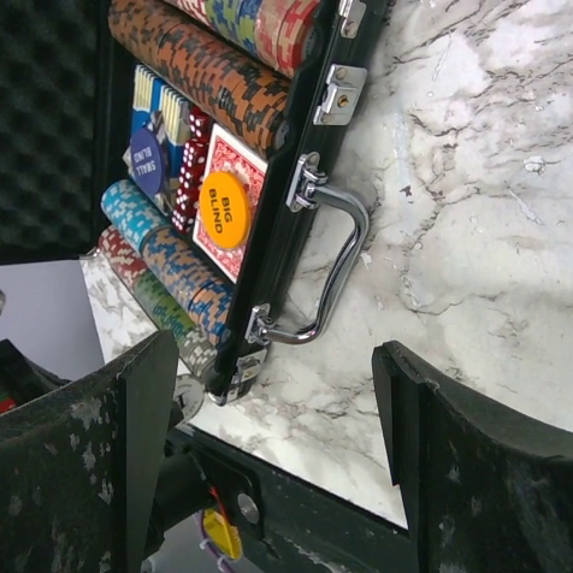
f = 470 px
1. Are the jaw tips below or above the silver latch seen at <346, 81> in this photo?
The jaw tips appear below the silver latch seen at <346, 81> in the photo.
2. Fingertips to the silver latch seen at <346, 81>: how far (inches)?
That's about 5.5 inches.
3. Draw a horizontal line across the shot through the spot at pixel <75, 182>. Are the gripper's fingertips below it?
Yes.
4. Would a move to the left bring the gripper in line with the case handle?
no
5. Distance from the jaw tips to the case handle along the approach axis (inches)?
About 4.5 inches, forward only.
